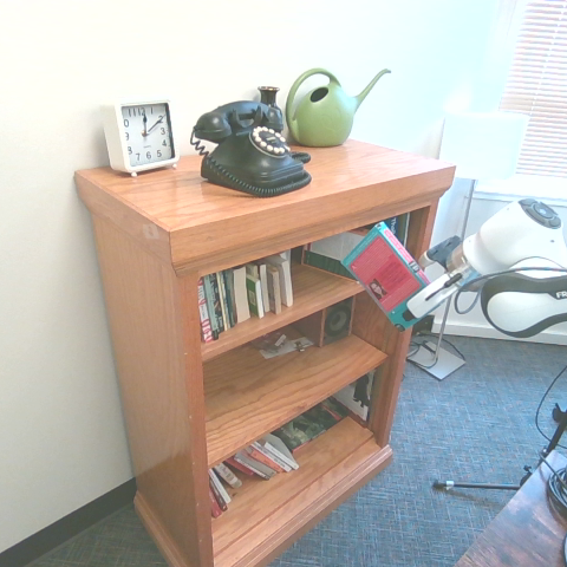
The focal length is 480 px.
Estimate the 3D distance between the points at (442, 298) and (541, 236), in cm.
17.8
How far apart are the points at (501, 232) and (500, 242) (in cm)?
1.7
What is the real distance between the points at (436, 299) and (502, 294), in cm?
13.7
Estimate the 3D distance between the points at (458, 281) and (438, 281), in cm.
3.6
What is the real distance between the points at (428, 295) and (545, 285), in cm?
19.5
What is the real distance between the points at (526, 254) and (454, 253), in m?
0.12
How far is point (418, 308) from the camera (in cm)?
83.6
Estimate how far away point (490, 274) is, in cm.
78.7
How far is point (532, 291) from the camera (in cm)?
65.7
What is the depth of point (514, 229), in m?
0.72
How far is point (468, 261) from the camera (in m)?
0.79
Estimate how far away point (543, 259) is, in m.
0.73
